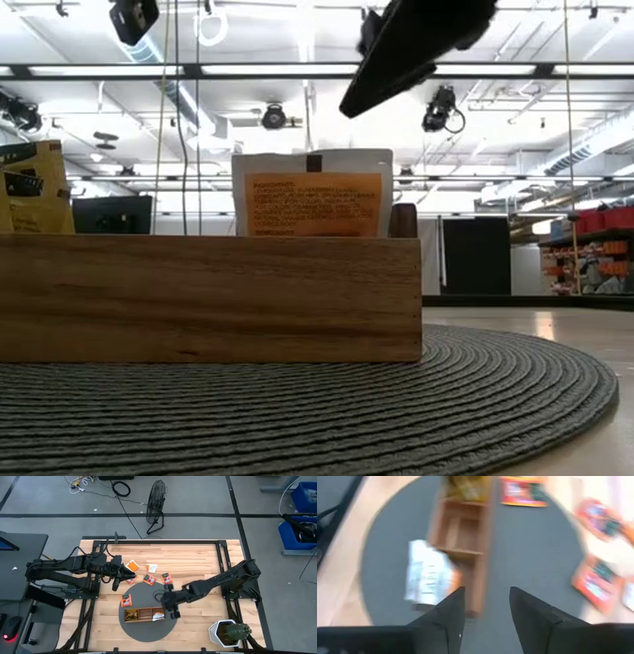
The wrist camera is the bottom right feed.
[request] If you want to line up with the white-and-orange tea sachet near (428, 574), is it a left or a right move?
A. right B. left
[reply] B. left
[request] Tell me how much farther the gripper must advance to line up with the white-and-orange tea sachet near (428, 574).
A. 8.2 centimeters B. 2.8 centimeters C. 4.8 centimeters D. 1.7 centimeters
[reply] A. 8.2 centimeters
